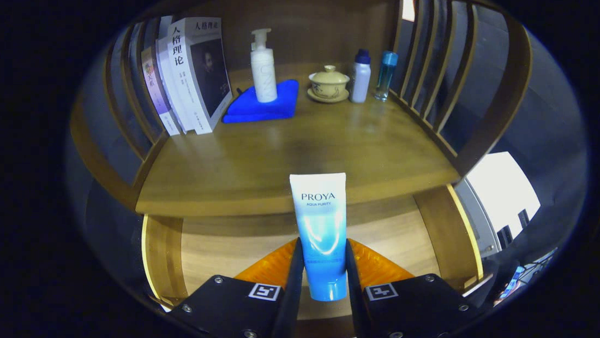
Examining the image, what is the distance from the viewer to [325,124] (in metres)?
0.299

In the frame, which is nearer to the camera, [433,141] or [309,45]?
[433,141]

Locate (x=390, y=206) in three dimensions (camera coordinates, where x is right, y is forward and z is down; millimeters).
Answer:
(168, 298, 83)

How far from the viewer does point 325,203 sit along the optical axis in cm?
12.5

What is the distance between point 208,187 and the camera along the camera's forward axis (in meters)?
0.223

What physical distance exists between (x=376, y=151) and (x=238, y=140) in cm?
22.0

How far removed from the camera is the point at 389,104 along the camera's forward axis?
35.2 centimetres

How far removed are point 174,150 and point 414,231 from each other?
477 millimetres

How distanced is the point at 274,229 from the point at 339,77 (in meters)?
0.346

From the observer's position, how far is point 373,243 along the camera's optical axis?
26.1 cm

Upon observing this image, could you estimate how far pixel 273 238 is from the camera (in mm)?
282

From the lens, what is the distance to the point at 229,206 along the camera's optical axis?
20.3cm

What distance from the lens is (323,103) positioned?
350 mm

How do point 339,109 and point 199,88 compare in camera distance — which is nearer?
point 199,88

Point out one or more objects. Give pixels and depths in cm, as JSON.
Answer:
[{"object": "open drawer", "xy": [209, 247], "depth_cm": 27.1}, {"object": "tube", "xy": [321, 230], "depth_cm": 12.4}, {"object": "blue cloth", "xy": [266, 108], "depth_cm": 30.9}]

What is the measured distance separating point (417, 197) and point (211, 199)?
13.94 inches

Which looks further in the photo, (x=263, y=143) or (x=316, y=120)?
(x=316, y=120)

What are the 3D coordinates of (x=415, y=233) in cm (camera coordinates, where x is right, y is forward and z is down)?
(20.8, 25.8, 13.9)
